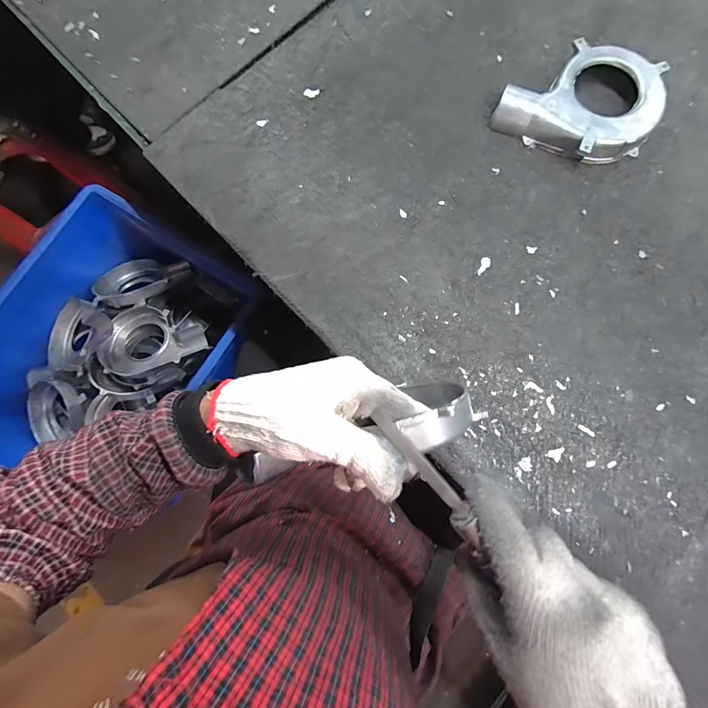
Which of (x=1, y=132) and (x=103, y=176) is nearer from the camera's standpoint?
(x=1, y=132)

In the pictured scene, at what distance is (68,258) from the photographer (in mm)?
672

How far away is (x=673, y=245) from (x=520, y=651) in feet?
1.57

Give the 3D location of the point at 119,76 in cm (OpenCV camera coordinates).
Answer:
(-33.7, -39.9, 49.7)

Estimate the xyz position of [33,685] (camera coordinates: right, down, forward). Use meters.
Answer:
(-0.163, 0.169, 0.176)

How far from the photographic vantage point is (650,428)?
15.25 inches

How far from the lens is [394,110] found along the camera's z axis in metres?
0.47

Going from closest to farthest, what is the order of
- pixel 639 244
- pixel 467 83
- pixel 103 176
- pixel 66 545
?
pixel 66 545 → pixel 639 244 → pixel 467 83 → pixel 103 176

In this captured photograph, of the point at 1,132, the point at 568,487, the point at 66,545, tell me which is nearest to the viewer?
the point at 66,545

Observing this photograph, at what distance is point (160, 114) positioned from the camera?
464mm

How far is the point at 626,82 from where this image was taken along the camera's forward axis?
432mm

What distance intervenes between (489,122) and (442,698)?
4.538 feet

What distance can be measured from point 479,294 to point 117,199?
2.208 feet

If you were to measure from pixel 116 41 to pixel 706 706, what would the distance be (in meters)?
1.07

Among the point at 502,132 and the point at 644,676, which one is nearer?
the point at 644,676

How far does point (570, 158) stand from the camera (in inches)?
17.57

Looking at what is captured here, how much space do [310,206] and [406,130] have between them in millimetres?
168

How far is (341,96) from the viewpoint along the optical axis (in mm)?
470

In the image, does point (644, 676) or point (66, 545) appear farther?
point (66, 545)

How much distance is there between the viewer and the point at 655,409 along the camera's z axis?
0.39 m

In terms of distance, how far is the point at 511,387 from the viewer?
39.5 cm

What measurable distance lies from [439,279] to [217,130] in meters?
0.36

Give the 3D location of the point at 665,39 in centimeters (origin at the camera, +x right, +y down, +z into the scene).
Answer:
(43.2, -43.6, 47.8)
